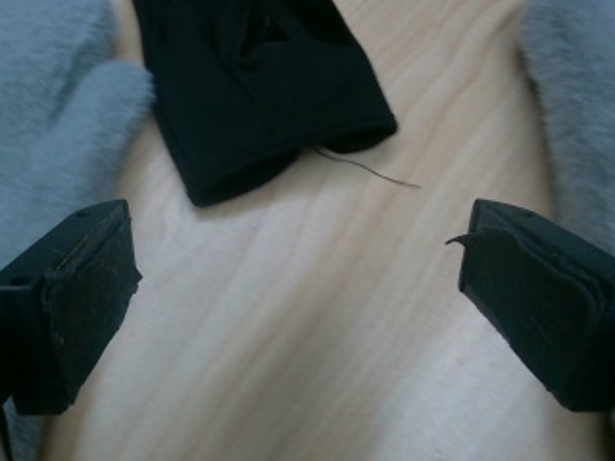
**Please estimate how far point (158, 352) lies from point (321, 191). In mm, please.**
About 89 mm.

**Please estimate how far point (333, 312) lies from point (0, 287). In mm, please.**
About 112 mm.

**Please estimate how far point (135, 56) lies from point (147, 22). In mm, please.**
About 17 mm.

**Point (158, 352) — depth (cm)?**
The camera is 14.2 cm from point (158, 352).

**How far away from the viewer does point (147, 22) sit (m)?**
Close to 0.196 m.

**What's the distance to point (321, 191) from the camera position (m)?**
0.175 m.

